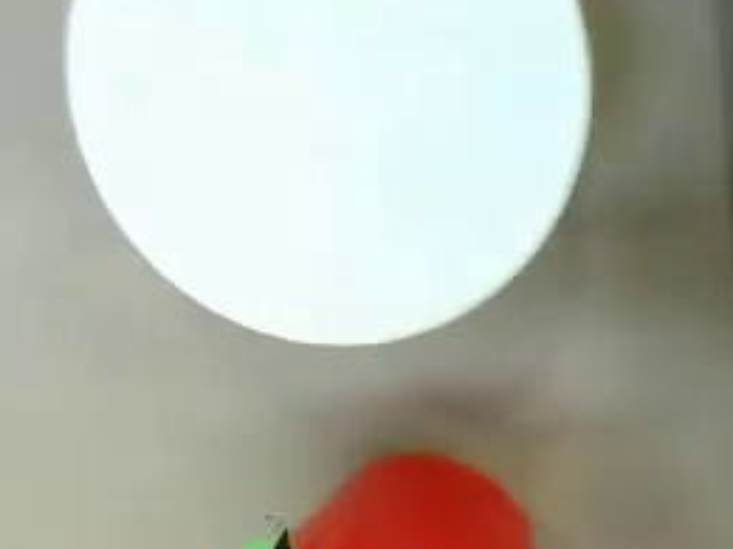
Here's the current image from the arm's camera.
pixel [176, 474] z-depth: 31.3 cm.
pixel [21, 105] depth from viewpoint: 28.5 cm.
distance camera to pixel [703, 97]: 22.9 cm.
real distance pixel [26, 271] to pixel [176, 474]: 7.7 cm.
